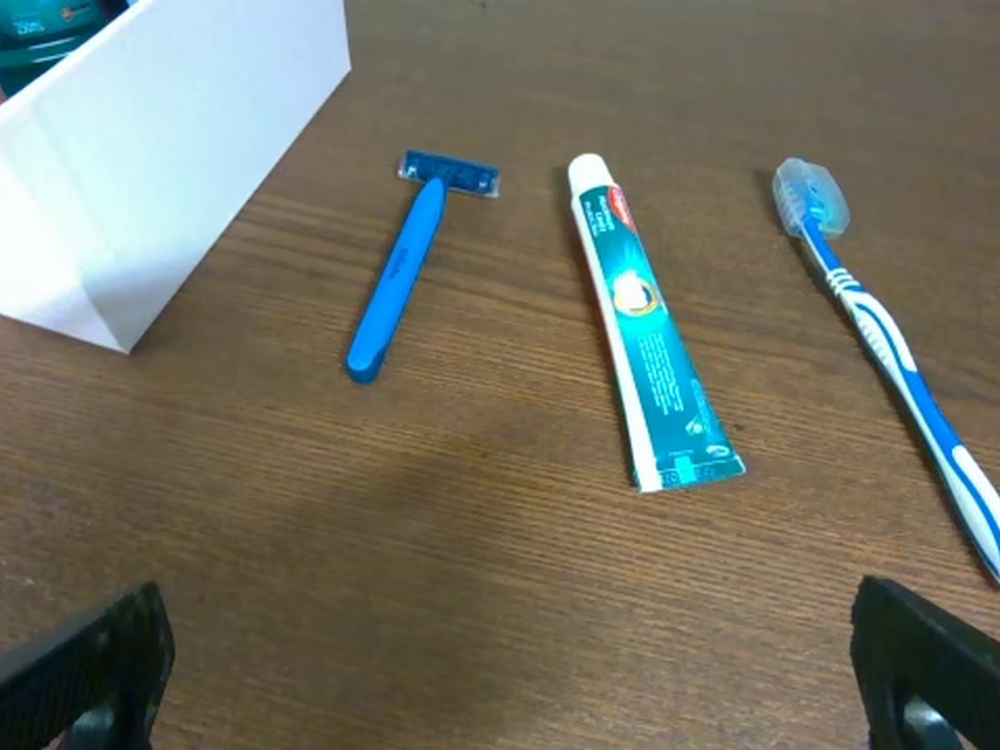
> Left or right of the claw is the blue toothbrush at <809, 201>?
right
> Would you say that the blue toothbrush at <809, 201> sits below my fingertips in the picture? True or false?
false
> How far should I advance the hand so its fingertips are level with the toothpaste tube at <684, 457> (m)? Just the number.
0.114
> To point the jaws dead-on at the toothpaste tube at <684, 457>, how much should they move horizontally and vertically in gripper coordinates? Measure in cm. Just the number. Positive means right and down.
[5.9, 4.3]
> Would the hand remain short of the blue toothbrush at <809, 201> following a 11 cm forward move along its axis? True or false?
true
